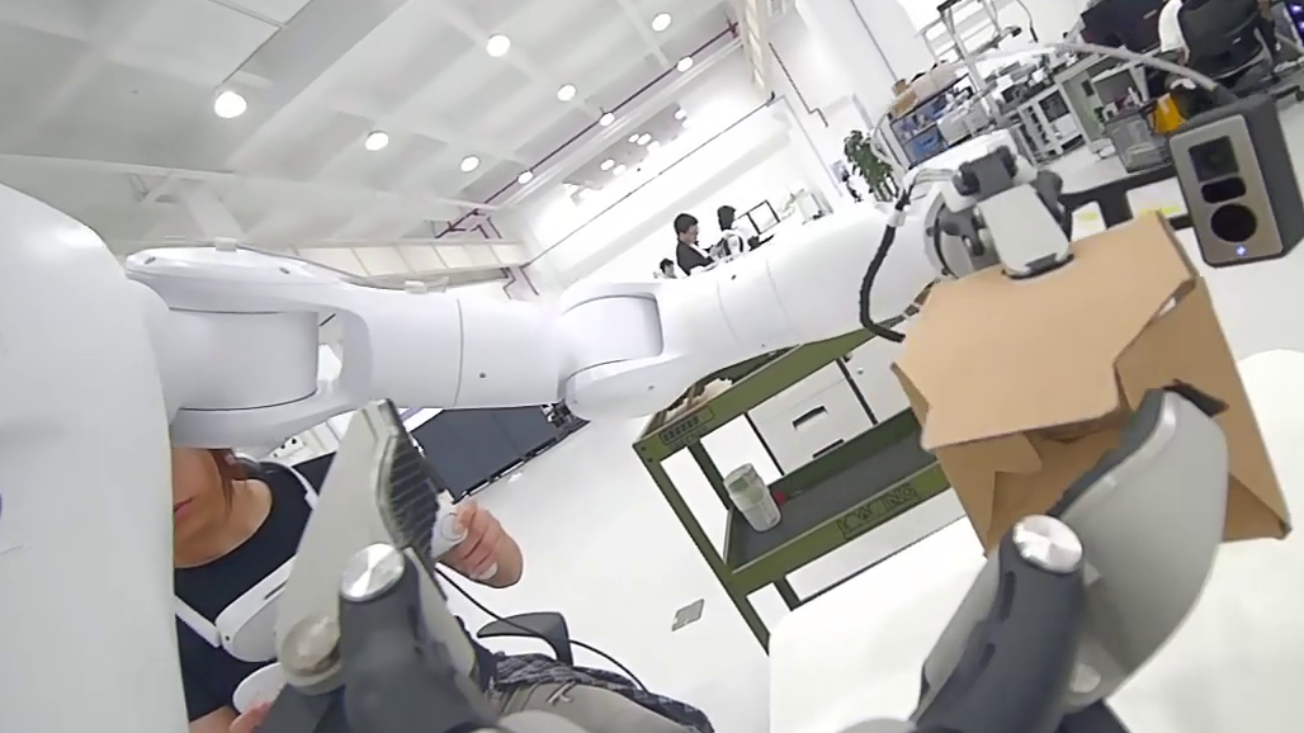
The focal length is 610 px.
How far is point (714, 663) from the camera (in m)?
1.863
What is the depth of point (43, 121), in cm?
331.9
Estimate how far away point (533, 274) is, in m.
6.266
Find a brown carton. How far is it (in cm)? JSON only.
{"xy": [1083, 379], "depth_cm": 14.0}
